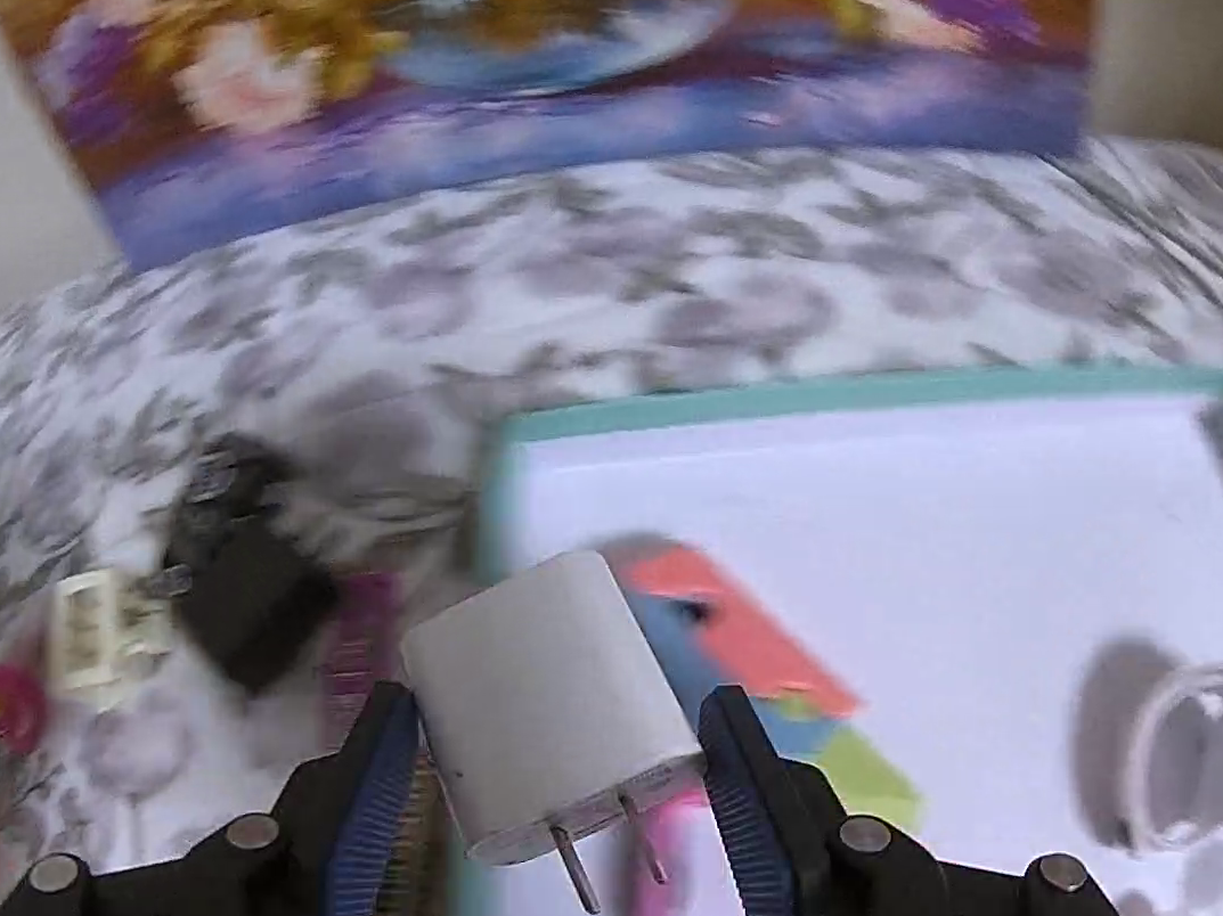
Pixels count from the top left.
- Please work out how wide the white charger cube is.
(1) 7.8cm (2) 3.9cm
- 2
